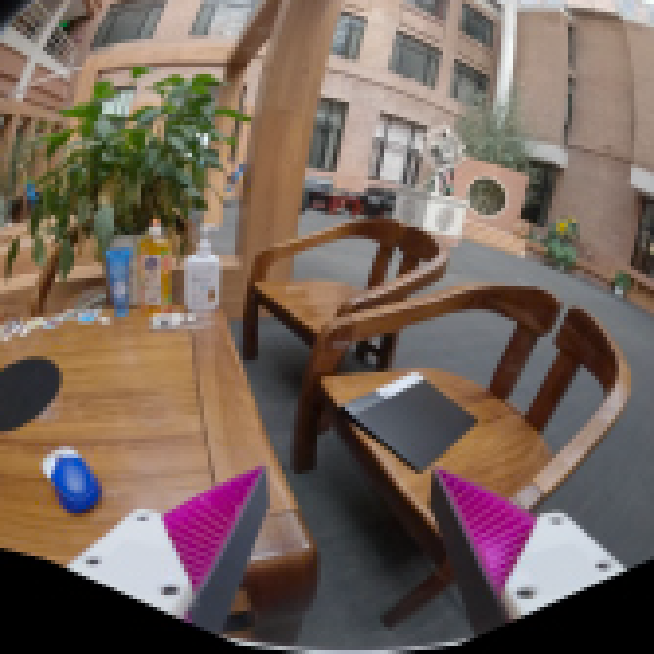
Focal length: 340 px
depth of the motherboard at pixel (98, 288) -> not visible
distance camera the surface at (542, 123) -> ~18.2 ft
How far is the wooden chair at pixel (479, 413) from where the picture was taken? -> ~2.7 ft
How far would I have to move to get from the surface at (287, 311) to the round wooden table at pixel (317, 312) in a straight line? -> not in the image
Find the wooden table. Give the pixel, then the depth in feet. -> (154, 413), 1.4 ft
